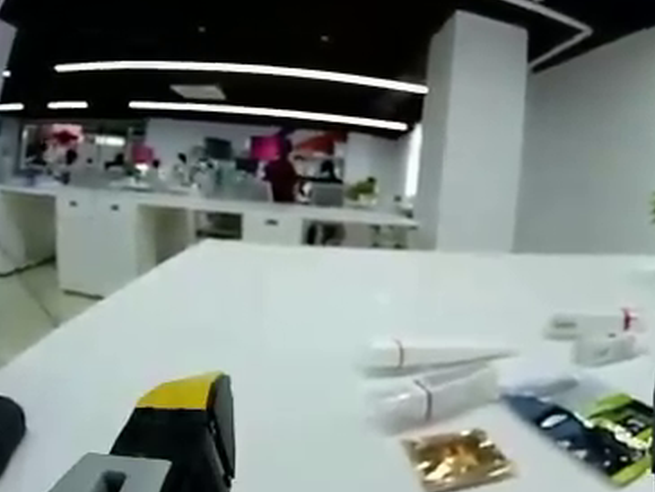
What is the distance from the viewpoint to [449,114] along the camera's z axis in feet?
9.117

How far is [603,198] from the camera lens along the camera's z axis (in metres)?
2.397

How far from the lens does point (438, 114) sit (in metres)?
2.983

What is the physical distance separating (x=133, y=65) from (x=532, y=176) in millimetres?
4895

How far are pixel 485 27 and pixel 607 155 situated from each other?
1.515 metres

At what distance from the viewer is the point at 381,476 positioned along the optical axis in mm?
215

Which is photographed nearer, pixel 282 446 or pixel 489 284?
pixel 282 446

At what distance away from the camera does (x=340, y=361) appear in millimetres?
389

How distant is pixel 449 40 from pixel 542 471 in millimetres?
3284

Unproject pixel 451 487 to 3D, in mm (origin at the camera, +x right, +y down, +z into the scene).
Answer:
(65, 154, 196)

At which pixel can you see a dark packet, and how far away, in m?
[582,430], 0.223 m

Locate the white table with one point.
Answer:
[291,343]

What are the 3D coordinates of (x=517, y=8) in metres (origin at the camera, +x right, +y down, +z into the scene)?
(1.497, -2.014, 2.444)

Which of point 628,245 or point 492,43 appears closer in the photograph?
point 628,245

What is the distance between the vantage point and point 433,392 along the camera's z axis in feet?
0.908

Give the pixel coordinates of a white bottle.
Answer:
[596,329]

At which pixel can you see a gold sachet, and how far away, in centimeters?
(458, 458), 22.3 centimeters

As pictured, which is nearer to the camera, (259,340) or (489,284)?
(259,340)

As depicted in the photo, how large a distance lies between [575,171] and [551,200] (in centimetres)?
40.7

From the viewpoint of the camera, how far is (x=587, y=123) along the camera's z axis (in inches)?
99.80

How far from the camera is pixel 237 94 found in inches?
194.99
